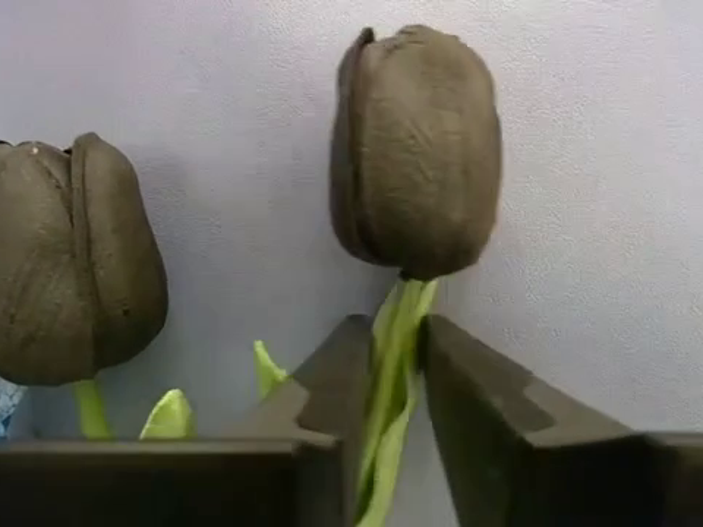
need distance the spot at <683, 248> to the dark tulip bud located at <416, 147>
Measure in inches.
3.0 inches

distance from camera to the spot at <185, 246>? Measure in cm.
11.3 centimeters

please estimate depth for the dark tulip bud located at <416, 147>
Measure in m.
0.073 meters

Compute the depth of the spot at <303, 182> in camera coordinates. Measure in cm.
11.2 centimeters

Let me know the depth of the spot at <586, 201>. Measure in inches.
4.3 inches

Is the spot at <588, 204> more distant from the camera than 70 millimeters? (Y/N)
Y

